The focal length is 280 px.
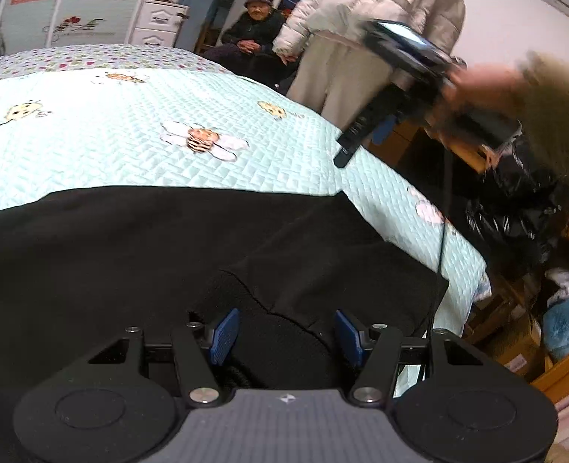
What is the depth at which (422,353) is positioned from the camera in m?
0.088

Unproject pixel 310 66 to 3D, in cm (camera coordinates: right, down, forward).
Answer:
(9.1, -59.4, 88.0)

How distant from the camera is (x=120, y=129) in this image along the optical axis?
34.1 centimetres

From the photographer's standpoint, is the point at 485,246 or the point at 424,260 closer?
the point at 424,260

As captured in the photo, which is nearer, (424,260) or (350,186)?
(424,260)

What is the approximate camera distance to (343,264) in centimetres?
25.1

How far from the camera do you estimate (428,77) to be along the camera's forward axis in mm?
226

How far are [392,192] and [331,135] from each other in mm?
233

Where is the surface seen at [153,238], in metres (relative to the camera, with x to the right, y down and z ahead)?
(-0.103, 0.005, 0.203)

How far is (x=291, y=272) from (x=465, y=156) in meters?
1.163

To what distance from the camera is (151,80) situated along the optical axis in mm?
600

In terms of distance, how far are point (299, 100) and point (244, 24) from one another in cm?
126.0

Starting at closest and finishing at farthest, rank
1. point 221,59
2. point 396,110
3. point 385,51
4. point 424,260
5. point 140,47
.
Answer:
point 385,51, point 396,110, point 424,260, point 140,47, point 221,59

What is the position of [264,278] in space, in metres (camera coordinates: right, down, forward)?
(-0.015, 0.035, 0.209)

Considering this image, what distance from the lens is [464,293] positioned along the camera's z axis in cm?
36.3

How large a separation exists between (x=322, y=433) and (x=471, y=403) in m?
0.038

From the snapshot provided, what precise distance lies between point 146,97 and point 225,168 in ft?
1.005

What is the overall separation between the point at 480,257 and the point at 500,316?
2.010ft

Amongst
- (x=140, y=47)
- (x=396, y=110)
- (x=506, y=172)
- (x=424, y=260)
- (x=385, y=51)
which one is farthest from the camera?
(x=140, y=47)

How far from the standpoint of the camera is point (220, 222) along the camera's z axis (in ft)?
0.811

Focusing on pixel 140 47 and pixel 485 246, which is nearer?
pixel 485 246

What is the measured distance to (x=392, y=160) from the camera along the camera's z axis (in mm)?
1325

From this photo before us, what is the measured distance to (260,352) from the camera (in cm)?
15.2
